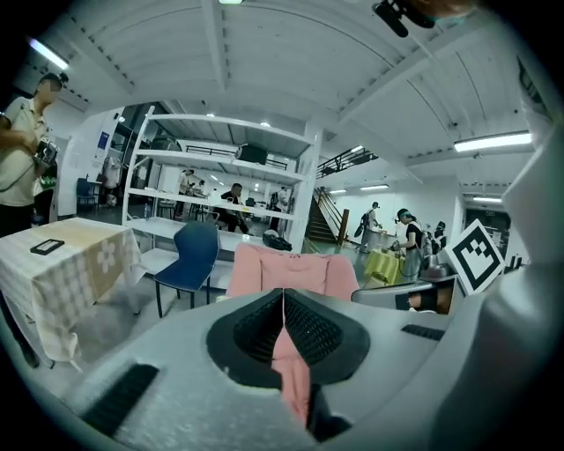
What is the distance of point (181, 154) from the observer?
3.278 feet

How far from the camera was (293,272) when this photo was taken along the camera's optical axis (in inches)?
24.41

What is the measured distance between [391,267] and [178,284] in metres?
2.425

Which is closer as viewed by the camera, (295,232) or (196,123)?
(196,123)

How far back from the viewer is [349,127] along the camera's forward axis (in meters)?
1.946

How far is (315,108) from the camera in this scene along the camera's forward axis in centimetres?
174.8

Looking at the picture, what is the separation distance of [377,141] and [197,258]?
3496mm

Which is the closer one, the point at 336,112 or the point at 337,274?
the point at 337,274

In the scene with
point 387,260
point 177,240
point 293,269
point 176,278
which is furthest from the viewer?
point 387,260

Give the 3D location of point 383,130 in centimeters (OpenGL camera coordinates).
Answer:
(187.2, 171.3, -181.8)

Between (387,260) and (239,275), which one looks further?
(387,260)

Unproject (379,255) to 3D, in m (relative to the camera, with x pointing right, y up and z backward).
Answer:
(1.535, -0.517, -1.817)

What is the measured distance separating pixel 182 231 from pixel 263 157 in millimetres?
1043

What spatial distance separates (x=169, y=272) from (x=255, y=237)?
1112 mm

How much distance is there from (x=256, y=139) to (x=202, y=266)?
1.483m

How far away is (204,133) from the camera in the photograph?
1.319 metres

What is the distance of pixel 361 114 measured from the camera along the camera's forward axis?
65.30 inches

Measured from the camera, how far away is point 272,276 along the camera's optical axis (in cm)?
59.0

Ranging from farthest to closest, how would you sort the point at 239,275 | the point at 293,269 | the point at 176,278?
1. the point at 176,278
2. the point at 293,269
3. the point at 239,275

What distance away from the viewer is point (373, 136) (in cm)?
205.6

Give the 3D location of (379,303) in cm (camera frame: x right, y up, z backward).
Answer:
(10.2, -8.5, -10.9)

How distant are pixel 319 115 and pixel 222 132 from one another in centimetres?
155.7

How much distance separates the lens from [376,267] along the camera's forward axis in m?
1.794
